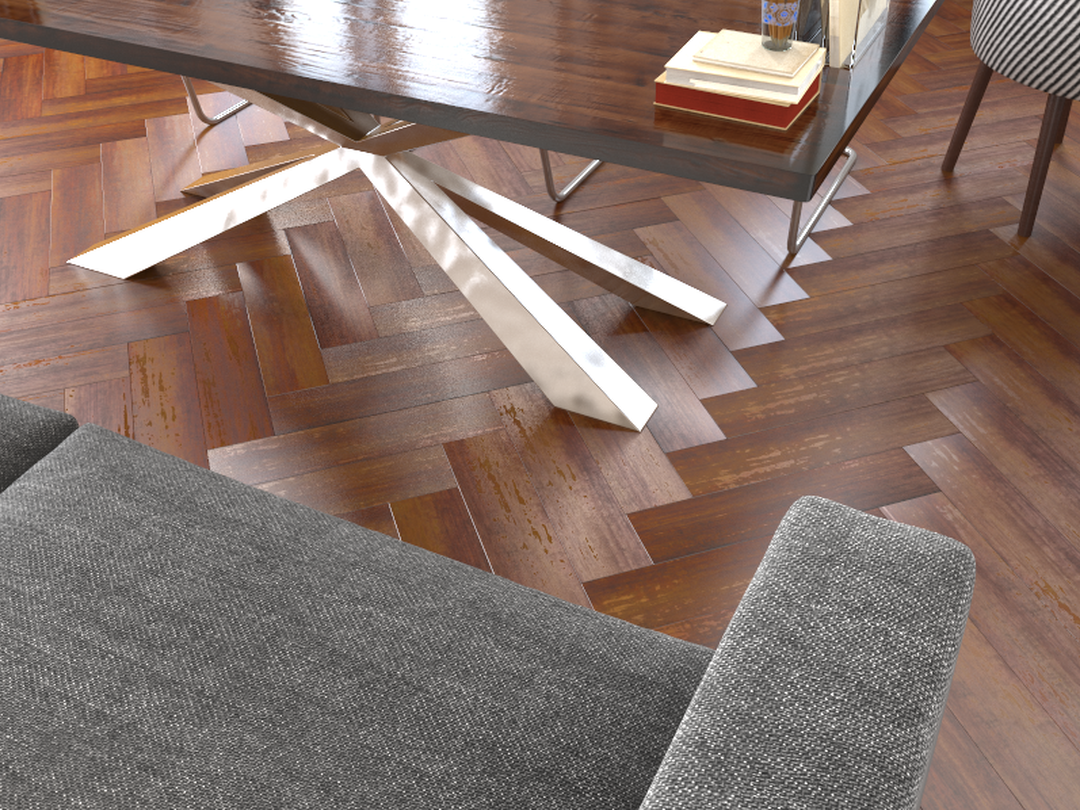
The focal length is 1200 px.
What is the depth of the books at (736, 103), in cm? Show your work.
Endpoints: (656, 95), (816, 95)
Physical span ≈ 25.1 cm
Span in the image = 816 - 656 = 160 px
Distance from the camera = focal length × physical span / span in the image = 1200 × 25.1 / 160 = 188.2 cm
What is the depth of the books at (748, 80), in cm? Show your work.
Endpoints: (670, 58), (814, 78)
Physical span ≈ 22.3 cm
Span in the image = √((814 - 670)² + (78 - 58)²) = 145 px
Distance from the camera = focal length × physical span / span in the image = 1200 × 22.3 / 145 = 184.6 cm
